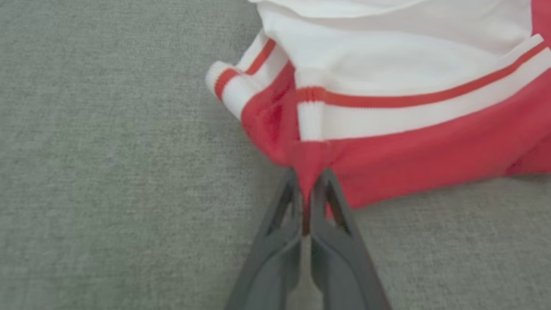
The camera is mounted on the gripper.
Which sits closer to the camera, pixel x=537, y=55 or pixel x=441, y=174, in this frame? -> Pixel x=441, y=174
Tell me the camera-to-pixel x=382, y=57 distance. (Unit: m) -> About 0.131 m
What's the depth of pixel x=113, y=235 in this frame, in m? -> About 0.111 m
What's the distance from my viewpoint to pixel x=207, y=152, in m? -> About 0.132 m
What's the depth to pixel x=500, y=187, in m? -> About 0.138 m
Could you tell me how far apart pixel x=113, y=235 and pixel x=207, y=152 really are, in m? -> About 0.039 m
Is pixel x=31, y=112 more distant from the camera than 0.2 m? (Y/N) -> N
